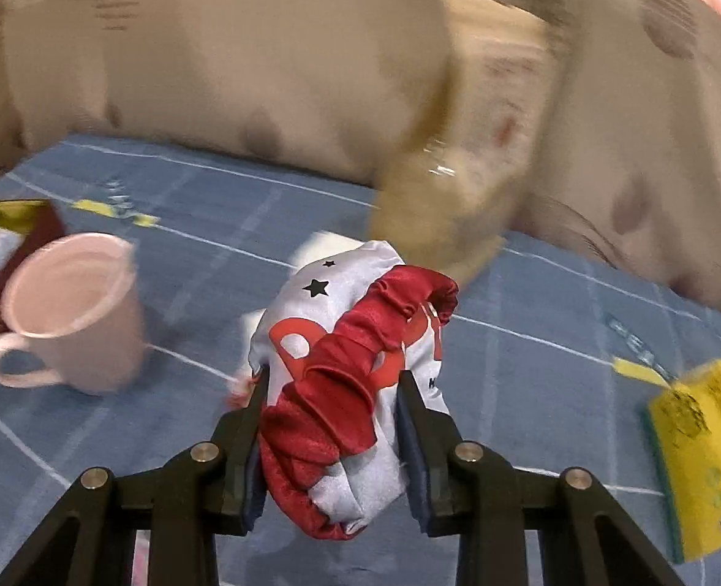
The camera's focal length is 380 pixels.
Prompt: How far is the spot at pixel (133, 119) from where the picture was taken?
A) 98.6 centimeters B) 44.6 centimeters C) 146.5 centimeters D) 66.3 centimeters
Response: B

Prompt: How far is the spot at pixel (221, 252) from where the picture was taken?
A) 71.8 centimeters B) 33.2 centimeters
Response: B

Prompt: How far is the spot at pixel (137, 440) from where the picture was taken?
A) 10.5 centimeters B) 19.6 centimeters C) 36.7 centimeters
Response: B

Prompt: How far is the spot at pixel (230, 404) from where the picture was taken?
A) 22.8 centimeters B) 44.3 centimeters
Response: A

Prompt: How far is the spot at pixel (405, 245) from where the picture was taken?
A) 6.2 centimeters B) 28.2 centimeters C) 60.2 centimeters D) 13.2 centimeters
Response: B

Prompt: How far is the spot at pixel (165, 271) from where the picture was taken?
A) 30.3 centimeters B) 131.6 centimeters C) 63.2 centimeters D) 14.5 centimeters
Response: A

